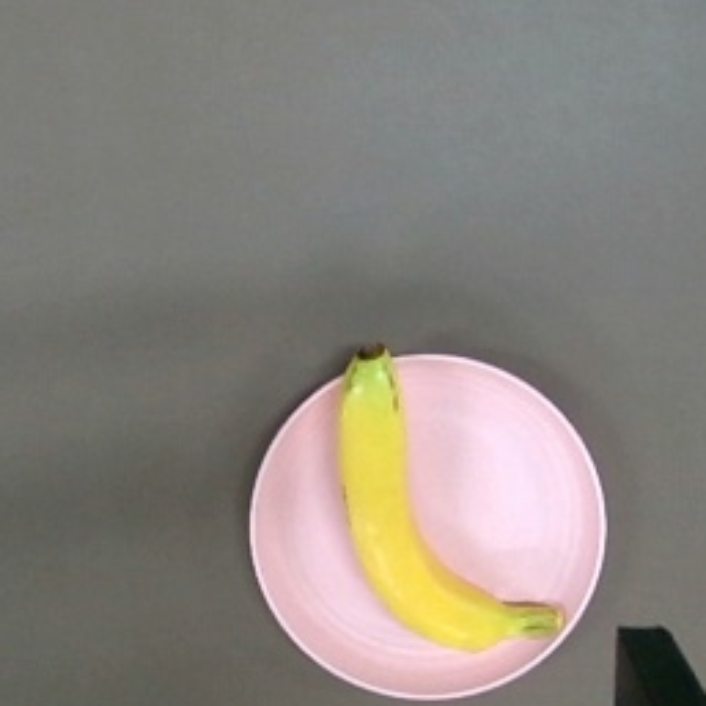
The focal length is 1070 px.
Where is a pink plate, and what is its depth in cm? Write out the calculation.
Pixel: (504, 476)
Edges: (251, 527), (602, 527)
Apparent size = 602 - 251 = 351 px
Real size ≈ 19.7 cm
Depth = focal length * real size / apparent size = 1070 * 19.7 / 351 = 60.1 cm
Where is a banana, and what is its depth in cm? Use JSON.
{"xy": [416, 586], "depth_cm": 58.5}
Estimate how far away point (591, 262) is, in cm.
59.7
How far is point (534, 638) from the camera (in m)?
0.60
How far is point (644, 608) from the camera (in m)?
0.61
